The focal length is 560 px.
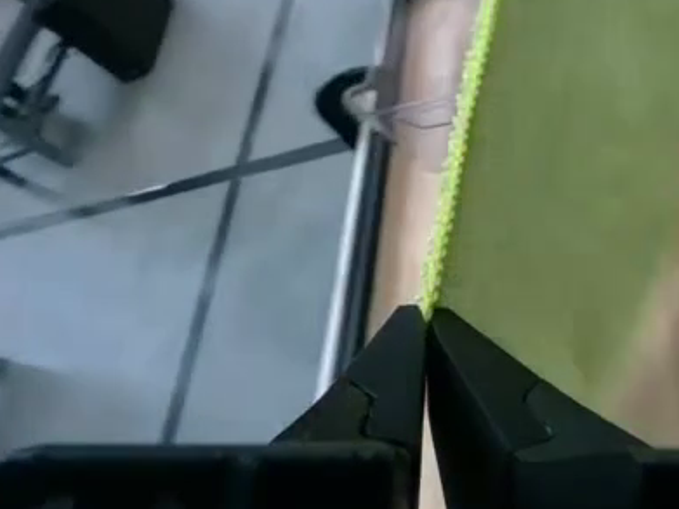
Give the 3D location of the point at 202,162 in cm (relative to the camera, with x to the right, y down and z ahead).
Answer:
(-58.2, -39.5, 244.4)

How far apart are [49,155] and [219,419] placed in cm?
225.3

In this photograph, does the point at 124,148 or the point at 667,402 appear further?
the point at 124,148

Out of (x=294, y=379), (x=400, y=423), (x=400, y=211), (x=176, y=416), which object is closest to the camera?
(x=400, y=423)

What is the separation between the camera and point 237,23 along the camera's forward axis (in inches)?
110.96

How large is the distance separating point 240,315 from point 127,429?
0.564 m

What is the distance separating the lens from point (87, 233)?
274.2 centimetres

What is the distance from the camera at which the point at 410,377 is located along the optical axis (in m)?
0.074

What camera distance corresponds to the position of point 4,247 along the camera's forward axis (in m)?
3.207

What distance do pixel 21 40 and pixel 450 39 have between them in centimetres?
307.8

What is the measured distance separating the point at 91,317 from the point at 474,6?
225.0cm

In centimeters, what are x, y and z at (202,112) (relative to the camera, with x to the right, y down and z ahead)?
(-62.9, -66.0, 263.3)

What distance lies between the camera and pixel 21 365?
8.421 feet

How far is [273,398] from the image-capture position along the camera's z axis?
5.456ft

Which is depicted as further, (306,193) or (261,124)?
(261,124)

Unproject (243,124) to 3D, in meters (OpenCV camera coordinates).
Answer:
(-0.396, -0.547, 2.379)

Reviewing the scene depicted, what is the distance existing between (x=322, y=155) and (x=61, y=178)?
189.6 centimetres

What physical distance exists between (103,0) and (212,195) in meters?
1.449

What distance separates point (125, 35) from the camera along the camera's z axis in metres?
3.027

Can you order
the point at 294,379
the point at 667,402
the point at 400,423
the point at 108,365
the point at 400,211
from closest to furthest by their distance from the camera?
the point at 400,423 → the point at 667,402 → the point at 400,211 → the point at 294,379 → the point at 108,365

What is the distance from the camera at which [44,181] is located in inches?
130.20

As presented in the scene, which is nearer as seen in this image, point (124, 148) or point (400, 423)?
point (400, 423)

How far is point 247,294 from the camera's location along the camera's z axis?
1915 mm
